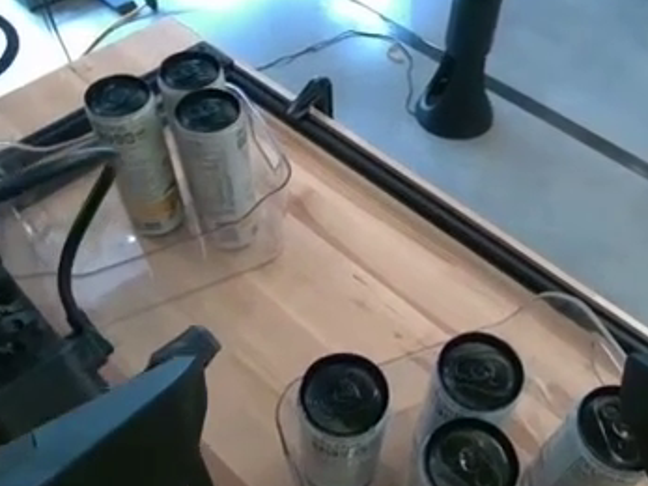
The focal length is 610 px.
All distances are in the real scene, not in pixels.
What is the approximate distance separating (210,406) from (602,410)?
317 mm

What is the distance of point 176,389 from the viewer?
3.62 inches

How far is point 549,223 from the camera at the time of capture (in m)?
1.751

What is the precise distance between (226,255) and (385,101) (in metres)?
1.598

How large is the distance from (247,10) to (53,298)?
2109 mm

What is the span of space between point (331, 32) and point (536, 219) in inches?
44.17

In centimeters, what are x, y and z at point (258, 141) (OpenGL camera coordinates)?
(-7.5, 11.8, -72.2)

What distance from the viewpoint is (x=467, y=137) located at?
198.2 cm

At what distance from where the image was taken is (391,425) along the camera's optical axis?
19.83 inches

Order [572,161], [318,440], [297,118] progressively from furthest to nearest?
[572,161] > [297,118] > [318,440]

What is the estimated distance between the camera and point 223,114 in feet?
1.674

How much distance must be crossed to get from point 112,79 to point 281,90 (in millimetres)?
262

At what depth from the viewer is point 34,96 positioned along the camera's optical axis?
2.536ft

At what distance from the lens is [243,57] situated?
225.3 cm

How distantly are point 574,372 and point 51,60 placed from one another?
222.3 cm

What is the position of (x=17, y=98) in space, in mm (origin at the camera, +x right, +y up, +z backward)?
(-373, 176, -770)

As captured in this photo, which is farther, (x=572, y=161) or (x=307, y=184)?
(x=572, y=161)

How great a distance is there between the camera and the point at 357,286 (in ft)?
1.950

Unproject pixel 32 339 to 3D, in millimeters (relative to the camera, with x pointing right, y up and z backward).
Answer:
(-147, -49, -313)

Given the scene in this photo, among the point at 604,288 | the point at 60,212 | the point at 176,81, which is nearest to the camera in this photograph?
the point at 176,81

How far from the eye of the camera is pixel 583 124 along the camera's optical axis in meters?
2.030

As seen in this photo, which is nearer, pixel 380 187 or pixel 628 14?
pixel 380 187
